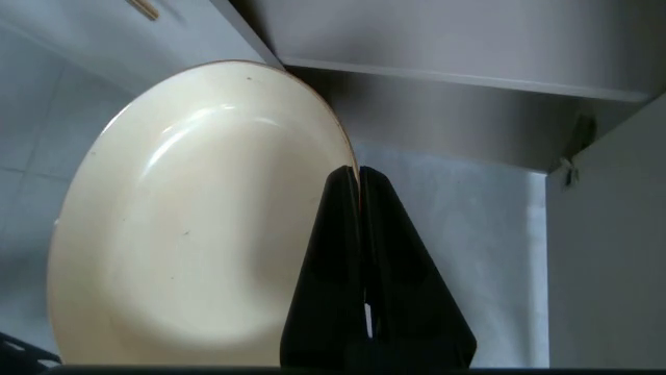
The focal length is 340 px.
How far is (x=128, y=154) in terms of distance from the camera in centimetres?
16.5

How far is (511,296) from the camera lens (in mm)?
655

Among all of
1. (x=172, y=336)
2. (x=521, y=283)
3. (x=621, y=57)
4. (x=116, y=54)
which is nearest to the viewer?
(x=172, y=336)

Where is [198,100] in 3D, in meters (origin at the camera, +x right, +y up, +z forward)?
(-0.064, 0.041, 0.165)

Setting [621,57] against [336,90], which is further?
[336,90]

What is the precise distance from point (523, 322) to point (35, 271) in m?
0.914

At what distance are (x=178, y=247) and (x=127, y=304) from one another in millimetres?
32

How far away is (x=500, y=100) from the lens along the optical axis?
0.574 m

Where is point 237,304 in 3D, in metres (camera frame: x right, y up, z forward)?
(-0.041, -0.052, 0.149)

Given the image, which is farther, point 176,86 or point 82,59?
point 82,59

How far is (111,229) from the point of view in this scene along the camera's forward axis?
0.161 meters

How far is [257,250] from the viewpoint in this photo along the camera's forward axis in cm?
15.2

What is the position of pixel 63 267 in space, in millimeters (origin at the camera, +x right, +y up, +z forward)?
(-115, -35, 145)

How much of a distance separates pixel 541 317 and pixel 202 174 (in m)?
0.697

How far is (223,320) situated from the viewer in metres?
0.148

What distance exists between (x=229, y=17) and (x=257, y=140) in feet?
0.767

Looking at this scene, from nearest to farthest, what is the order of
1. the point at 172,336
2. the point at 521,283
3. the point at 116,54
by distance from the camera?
the point at 172,336 → the point at 116,54 → the point at 521,283

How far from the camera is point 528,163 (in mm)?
551

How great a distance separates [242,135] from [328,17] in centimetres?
29.3

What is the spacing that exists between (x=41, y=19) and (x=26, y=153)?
25.7 cm

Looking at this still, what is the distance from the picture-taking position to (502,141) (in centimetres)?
56.8

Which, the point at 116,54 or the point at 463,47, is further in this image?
the point at 116,54

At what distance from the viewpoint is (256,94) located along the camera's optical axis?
0.509 feet
